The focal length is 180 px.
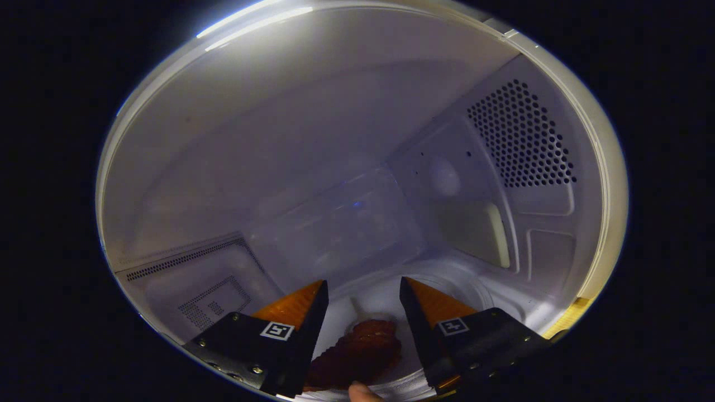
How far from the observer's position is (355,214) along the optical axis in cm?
29.2

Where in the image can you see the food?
(360, 352)

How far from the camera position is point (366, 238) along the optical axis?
11.63 inches

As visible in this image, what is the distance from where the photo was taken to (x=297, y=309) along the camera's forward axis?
90 mm

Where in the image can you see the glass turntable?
[474,290]

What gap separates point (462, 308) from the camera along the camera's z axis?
80 millimetres

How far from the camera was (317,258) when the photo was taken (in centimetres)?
28.8

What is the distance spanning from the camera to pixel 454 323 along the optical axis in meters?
0.064

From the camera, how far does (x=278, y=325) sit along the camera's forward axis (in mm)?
67

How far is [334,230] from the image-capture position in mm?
290

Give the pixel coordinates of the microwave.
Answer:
(346,167)
